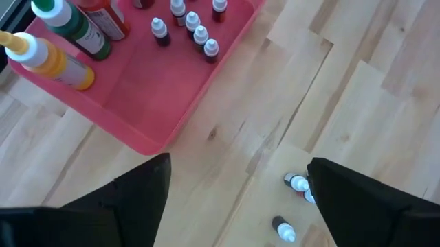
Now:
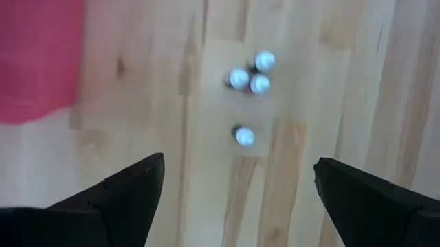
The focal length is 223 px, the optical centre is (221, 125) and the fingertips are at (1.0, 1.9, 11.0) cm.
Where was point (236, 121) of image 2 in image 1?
[278, 214]
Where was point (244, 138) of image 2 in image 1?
[286, 234]
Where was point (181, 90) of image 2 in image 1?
[248, 169]
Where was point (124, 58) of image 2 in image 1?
[218, 129]
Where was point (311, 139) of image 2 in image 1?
out of view
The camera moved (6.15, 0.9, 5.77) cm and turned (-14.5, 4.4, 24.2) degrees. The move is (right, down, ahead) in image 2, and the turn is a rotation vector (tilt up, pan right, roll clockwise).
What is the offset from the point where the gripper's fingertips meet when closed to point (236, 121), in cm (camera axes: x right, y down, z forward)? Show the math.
In image 1: (278, 214)
Lens distortion: small
Corrected for the turn = (278, 214) rotated by (14.5, -4.4, -24.2) degrees = (276, 129)
Shift in x = 276 - 236 = 40 px
Pixels from centre = 276 - 221 = 55 px
Depth = (focal length × move right - pixels from centre × move ahead) / shift = (223 × 6.15 - 55 × 5.77) / 40 = (1371.45 - 317.35) / 40 = 1054.1 / 40 = 26.4 cm
Right of the camera = (x - centre x) × depth / focal length = (236 - 221) × 26.4 / 223 = 1.8 cm
Down from the camera = (y - centre y) × depth / focal length = (121 - 125) × 26.4 / 223 = -0.5 cm
Offset = (right, down, depth) - fingertips = (1.8, -0.5, 26.4) - (1.0, 1.9, 11.0) = (0.8, -2.4, 15.4) cm
Would the fingertips close on that exact spot? no
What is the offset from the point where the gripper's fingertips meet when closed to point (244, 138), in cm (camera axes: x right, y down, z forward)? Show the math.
In image 1: (286, 234)
Lens distortion: small
Corrected for the turn = (286, 234) rotated by (14.5, -4.4, -24.2) degrees = (289, 142)
Shift in x = 289 - 244 = 45 px
Pixels from centre = 289 - 221 = 68 px
Depth = (focal length × move right - pixels from centre × move ahead) / shift = (223 × 6.15 - 68 × 5.77) / 45 = (1371.45 - 392.36) / 45 = 979.09 / 45 = 21.8 cm
Right of the camera = (x - centre x) × depth / focal length = (244 - 221) × 21.8 / 223 = 2.2 cm
Down from the camera = (y - centre y) × depth / focal length = (138 - 125) × 21.8 / 223 = 1.3 cm
Offset = (right, down, depth) - fingertips = (2.2, 1.3, 21.8) - (1.0, 1.9, 11.0) = (1.2, -0.6, 10.8) cm
Would the fingertips close on that exact spot? no
